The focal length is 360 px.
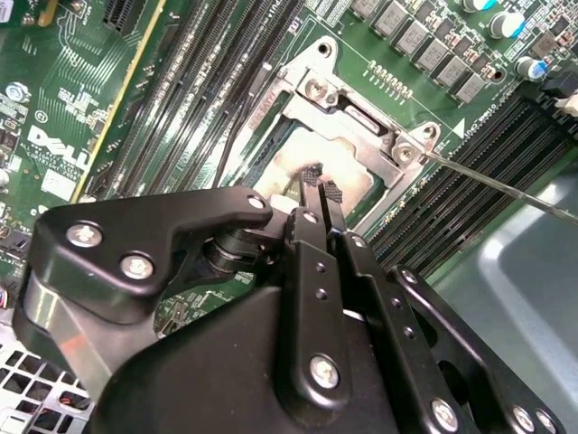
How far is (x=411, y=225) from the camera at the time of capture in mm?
172

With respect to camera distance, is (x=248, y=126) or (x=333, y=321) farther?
(x=248, y=126)

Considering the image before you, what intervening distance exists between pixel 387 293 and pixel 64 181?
15.0 centimetres

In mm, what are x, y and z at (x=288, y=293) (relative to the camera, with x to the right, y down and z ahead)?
(0, 19, 86)

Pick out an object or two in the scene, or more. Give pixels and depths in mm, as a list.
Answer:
- cpu (351, 173): 152 mm

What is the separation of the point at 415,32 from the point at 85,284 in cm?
12.9

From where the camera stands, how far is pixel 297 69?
0.137m

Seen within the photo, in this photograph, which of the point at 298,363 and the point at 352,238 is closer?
the point at 298,363

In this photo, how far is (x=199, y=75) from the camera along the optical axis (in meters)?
0.138

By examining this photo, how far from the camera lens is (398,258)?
181 mm

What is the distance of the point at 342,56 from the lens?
0.447 feet

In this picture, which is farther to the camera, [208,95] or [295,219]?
[208,95]

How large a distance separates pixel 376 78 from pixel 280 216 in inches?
2.64

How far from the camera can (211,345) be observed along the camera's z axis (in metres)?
0.067

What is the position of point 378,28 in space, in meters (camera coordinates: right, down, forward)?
(0.032, -0.066, 0.126)

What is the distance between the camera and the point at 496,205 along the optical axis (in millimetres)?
165

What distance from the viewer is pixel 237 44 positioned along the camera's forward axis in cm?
13.3
